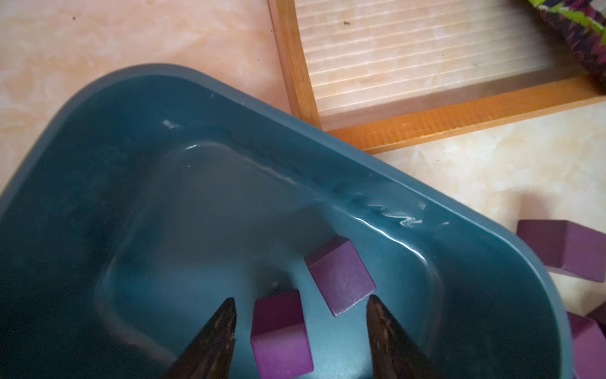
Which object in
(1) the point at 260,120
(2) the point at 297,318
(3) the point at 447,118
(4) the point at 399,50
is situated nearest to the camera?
(1) the point at 260,120

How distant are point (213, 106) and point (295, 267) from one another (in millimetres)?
108

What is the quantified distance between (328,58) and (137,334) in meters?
0.230

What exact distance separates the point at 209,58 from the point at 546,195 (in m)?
0.281

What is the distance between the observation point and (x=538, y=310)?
0.323 ft

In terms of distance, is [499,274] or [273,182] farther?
[273,182]

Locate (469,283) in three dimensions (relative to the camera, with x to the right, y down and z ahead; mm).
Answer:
(99, 52, 130)

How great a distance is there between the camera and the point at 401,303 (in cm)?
15.2

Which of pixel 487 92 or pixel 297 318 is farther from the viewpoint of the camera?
pixel 487 92

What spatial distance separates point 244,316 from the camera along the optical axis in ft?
0.477

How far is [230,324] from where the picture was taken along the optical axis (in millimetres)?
84

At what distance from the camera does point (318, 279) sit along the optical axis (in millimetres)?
123

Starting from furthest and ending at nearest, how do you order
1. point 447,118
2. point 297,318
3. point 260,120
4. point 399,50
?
point 399,50 > point 447,118 > point 297,318 > point 260,120

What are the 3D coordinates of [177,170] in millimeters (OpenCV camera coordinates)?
(-90, -13, 151)

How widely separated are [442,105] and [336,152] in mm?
131

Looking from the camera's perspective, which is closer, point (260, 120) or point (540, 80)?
point (260, 120)

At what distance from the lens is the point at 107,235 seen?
0.440 ft

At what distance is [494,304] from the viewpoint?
0.384 feet

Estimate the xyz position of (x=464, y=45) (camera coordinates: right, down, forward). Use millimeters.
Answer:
(134, -112, 178)

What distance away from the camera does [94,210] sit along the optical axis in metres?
0.121

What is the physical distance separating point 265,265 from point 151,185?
9.5 cm

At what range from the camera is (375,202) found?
129 millimetres

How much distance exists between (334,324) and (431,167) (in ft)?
0.425
